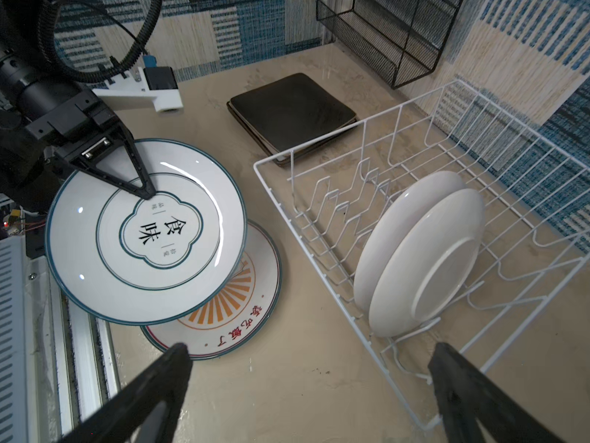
Are my finger tips less than 10 cm off from the round white plate at (141, 257)?
A) No
B) Yes
=> A)
